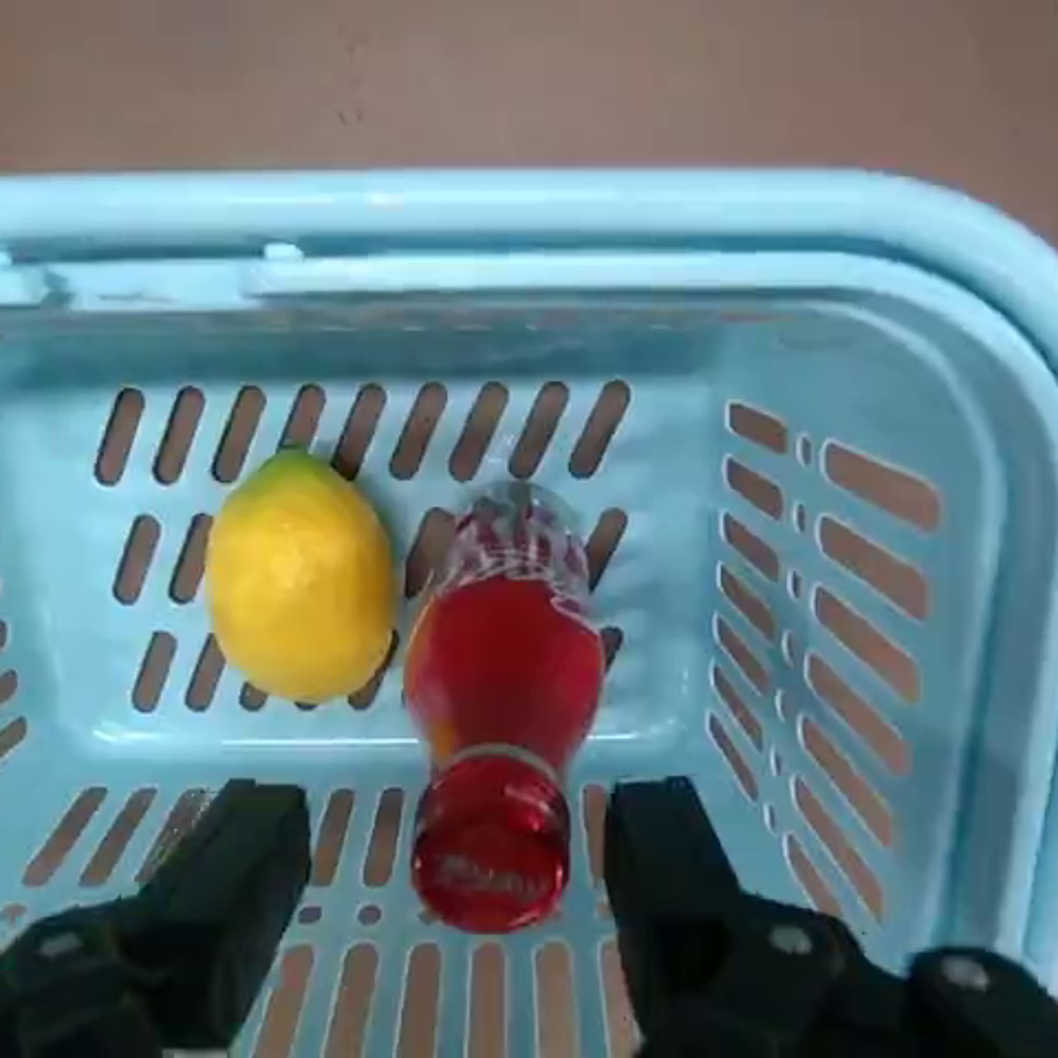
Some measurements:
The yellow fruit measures six centimetres across.
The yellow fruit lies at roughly twenty-seven centimetres from the camera.
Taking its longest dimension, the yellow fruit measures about nine centimetres.
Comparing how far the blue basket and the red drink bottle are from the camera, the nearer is the blue basket.
